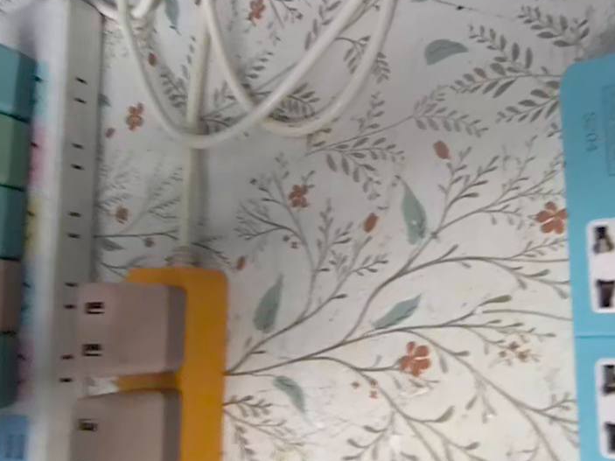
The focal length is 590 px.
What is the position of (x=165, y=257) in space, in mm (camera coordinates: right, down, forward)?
(-84, 16, 385)

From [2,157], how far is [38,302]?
0.086 meters

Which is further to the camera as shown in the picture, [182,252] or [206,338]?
[182,252]

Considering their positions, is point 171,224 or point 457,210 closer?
point 457,210

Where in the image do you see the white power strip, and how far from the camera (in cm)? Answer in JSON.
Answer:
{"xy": [73, 160], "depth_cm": 41.3}

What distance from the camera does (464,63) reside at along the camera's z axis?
0.289 m

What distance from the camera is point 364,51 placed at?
0.323 metres

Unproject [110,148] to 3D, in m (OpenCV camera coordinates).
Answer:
(-0.128, -0.051, 0.425)

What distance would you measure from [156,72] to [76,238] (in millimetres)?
113

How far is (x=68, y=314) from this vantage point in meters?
0.397

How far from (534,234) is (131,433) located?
207mm

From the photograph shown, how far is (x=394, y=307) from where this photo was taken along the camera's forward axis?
293 millimetres

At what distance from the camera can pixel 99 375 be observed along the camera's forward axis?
11.47 inches

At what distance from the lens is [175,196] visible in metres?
0.387

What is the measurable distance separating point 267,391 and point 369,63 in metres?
0.175

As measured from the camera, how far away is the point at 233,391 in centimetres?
34.2

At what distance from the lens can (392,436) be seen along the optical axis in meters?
0.285

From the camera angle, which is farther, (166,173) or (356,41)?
(166,173)
